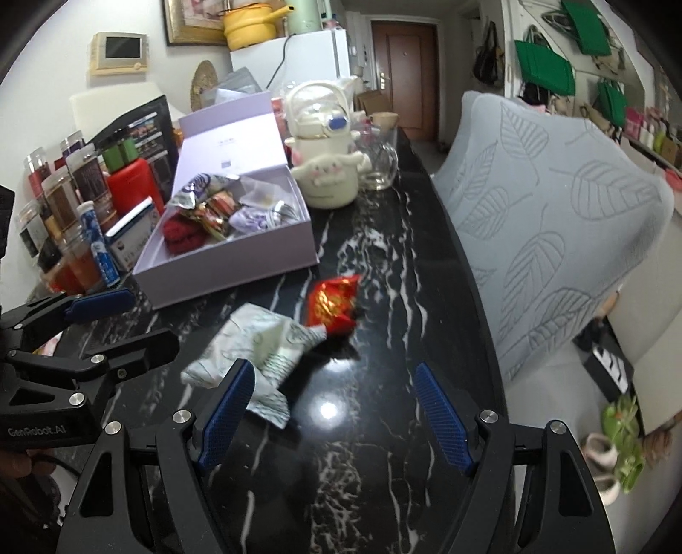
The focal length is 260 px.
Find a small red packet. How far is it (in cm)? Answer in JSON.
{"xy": [335, 301], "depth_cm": 22.2}
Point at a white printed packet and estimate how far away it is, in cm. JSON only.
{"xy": [260, 345], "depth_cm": 17.7}
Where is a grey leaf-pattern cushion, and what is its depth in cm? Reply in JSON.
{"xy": [550, 222], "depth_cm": 24.3}
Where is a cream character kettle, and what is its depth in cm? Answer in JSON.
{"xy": [324, 166], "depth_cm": 32.0}
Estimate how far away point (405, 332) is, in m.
0.227
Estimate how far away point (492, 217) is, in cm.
36.2
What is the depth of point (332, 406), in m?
0.186
